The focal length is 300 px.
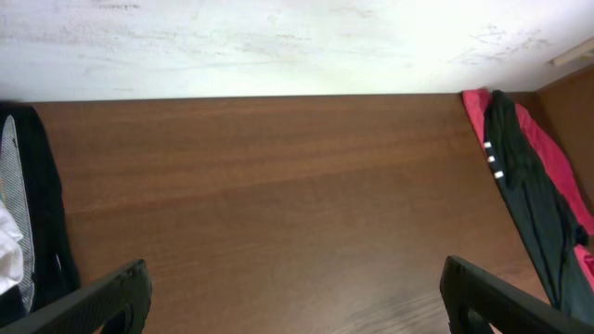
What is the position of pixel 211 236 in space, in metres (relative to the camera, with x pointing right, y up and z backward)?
(-0.118, -0.093, -0.410)

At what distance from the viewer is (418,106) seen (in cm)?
66.7

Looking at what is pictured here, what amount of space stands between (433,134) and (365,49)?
0.983ft

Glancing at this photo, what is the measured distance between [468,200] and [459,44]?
1.036 feet

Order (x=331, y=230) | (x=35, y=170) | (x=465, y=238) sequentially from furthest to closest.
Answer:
1. (x=465, y=238)
2. (x=331, y=230)
3. (x=35, y=170)

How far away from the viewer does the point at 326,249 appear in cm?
47.0

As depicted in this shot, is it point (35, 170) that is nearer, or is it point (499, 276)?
point (35, 170)

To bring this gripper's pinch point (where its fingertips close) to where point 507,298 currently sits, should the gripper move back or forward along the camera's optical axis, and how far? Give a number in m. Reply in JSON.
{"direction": "back", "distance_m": 0.028}

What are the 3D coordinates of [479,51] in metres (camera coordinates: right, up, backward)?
(0.337, 0.216, -0.555)

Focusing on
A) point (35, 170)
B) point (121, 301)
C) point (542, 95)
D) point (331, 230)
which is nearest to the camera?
point (121, 301)

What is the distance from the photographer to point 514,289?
70 millimetres

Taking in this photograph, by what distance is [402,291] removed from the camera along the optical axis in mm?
498

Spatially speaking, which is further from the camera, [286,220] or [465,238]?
[465,238]

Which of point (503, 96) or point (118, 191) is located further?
point (503, 96)

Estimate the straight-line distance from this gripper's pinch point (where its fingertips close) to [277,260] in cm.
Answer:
35.5

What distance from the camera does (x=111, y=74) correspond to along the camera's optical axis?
1.207 ft

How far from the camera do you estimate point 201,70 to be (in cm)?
40.4

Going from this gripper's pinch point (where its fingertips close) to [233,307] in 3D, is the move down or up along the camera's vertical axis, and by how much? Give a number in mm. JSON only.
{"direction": "down", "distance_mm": 149}

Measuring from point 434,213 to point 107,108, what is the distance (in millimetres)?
580

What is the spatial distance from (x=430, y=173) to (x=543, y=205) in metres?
0.325

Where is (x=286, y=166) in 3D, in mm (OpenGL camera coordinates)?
(-19, 2, -490)

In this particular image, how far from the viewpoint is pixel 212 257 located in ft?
1.317

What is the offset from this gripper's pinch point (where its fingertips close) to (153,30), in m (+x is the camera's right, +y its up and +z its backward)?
(-0.153, 0.181, -0.224)

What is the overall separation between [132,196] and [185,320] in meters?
0.170

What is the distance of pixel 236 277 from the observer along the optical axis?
0.405 m

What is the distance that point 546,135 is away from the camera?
789mm

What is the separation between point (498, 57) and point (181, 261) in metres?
0.687
